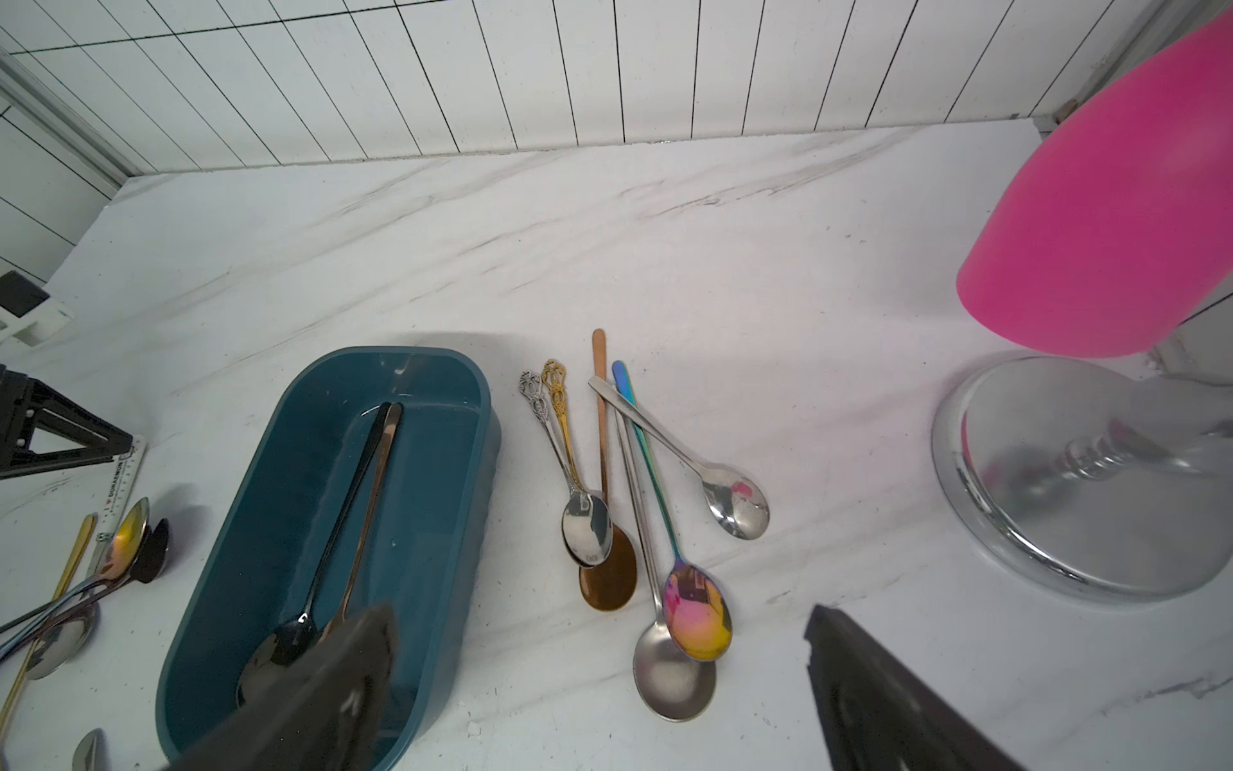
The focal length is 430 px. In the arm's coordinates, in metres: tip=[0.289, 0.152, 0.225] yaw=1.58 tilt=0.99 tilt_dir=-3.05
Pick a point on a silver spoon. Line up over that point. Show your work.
Silver spoon: at (734, 496)
Spot straight below the gripper: (642, 645)
Error right in the image ≈ 0.069 m
Error up in the image ≈ 0.085 m
Image right, in the arm's axes = (cos(yaw), sin(yaw)) = (cos(1.58), sin(1.58)) = (-0.009, 1.000)
Image up, in the arm's axes = (-sin(yaw), cos(yaw)) = (-1.000, -0.009)
Move = error right × image right + error up × image up = 0.069 × (-0.009, 1.000) + 0.085 × (-1.000, -0.009) = (-0.086, 0.068) m
New position = tip + move = (0.289, 0.152) + (-0.086, 0.068) = (0.203, 0.220) m
Length of the move = √((-0.086)² + 0.068²) = 0.110 m
Lined up already (within 0.02 m)? 0.110 ≥ 0.02, so no
